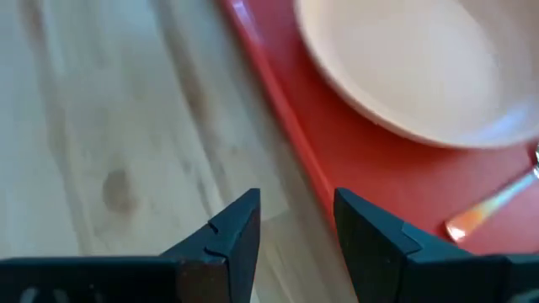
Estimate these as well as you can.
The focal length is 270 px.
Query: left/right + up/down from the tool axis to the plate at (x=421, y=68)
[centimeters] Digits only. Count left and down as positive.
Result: [-12.7, -4.0]
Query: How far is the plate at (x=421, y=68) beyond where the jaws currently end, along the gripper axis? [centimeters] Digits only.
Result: 17.2
